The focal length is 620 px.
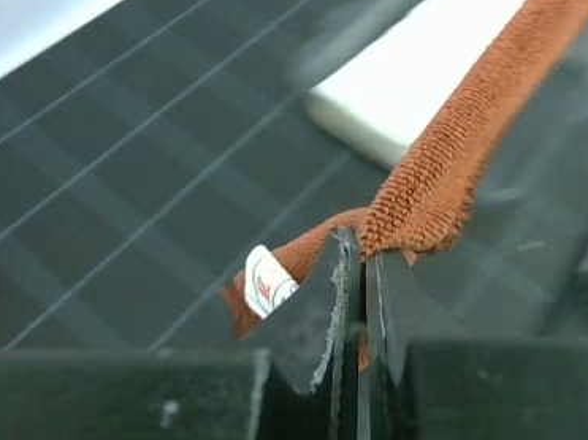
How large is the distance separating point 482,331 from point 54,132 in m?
0.544

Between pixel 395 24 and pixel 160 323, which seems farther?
pixel 395 24

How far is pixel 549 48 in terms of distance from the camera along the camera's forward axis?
0.521ft

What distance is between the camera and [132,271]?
26.88 inches

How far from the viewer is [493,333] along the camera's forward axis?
25.03 inches

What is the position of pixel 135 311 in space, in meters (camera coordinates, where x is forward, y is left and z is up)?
(0.661, 0.157, -0.090)

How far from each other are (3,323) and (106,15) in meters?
0.439

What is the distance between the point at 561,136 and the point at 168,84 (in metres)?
0.507

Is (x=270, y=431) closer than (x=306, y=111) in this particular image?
Yes

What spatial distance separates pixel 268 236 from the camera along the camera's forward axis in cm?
69.7

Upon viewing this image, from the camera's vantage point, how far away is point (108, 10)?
2.873ft

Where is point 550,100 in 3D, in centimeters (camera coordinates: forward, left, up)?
(78.1, -34.0, 15.8)

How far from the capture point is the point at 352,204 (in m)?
0.714

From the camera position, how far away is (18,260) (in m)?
0.694

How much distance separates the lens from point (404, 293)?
3.88 inches

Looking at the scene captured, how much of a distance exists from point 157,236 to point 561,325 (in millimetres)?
442

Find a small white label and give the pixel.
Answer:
(265, 280)

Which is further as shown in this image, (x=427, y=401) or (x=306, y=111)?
(x=306, y=111)
